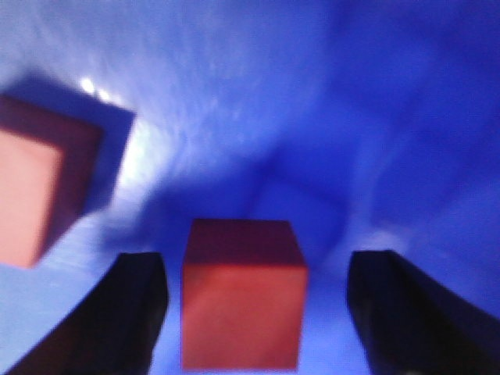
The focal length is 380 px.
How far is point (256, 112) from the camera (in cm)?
11.7
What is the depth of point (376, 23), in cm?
11.1
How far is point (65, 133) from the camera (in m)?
0.098
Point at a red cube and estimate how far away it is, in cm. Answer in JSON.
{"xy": [245, 269], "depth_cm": 10.0}
